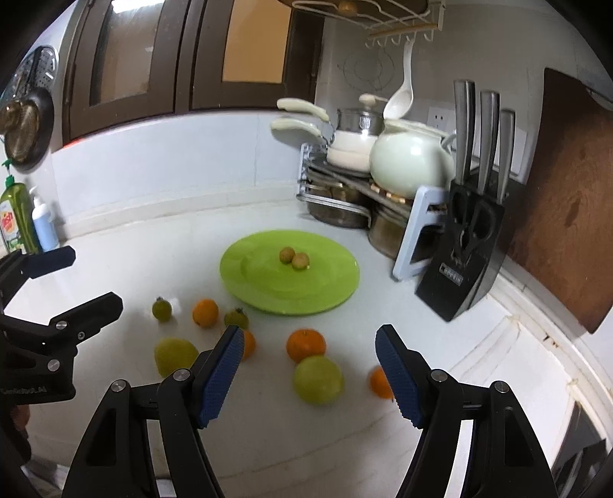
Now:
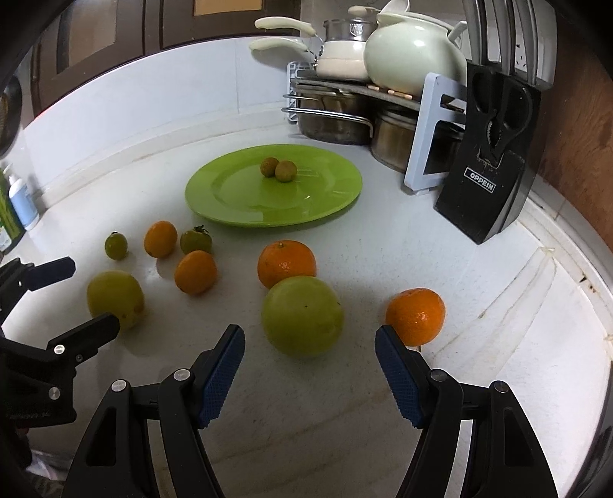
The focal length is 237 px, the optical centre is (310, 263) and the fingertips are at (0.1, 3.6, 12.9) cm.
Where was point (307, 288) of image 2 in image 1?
[320, 362]
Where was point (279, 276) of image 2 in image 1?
[303, 354]
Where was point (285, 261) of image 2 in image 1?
[308, 344]
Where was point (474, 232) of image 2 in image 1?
[445, 313]
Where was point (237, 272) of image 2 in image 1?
[268, 346]
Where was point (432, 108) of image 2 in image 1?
[419, 216]
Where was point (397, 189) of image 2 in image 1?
[387, 277]
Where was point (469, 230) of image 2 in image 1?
[441, 311]
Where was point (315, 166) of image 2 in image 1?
[324, 258]
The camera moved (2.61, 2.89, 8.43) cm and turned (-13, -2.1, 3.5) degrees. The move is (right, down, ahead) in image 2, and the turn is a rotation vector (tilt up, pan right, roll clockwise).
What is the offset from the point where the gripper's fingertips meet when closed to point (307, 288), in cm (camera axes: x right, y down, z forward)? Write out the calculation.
Same point in image 1: (320, 362)
Lens distortion: too large to triangulate
Depth by eye: about 12.4 cm
Right of the camera = (x - centre x) * depth / focal length = (307 - 310) * 12.4 / 237 = -0.2 cm
Down from the camera = (y - centre y) * depth / focal length = (288 - 263) * 12.4 / 237 = 1.3 cm
From the fingertips = (right, down, depth) - fingertips = (-0.2, 1.3, 12.4) - (0.1, 3.6, 12.9) = (-0.3, -2.3, -0.5) cm
Is that point where the fingertips would close? no
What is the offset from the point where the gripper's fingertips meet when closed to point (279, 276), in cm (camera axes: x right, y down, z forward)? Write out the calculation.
Same point in image 1: (303, 354)
Lens distortion: small
With the camera's turn undone = (303, 354) rotated by (13, 2.1, -3.5) degrees = (316, 296)
Parallax in x = 316 - 279 = 37 px
Pixels from centre = 316 - 310 = 6 px
Depth = (focal length * move right - pixels from centre * move ahead) / parallax = (237 * 2.61 - 6 * 8.43) / 37 = (618.57 - 50.58) / 37 = 567.99 / 37 = 15.4 cm
Right of the camera = (x - centre x) * depth / focal length = (279 - 310) * 15.4 / 237 = -2.0 cm
Down from the camera = (y - centre y) * depth / focal length = (276 - 263) * 15.4 / 237 = 0.8 cm
From the fingertips = (right, down, depth) - fingertips = (-2.0, 0.8, 15.4) - (0.1, 3.6, 12.9) = (-2.1, -2.8, 2.5) cm
Is that point where the fingertips would close? no
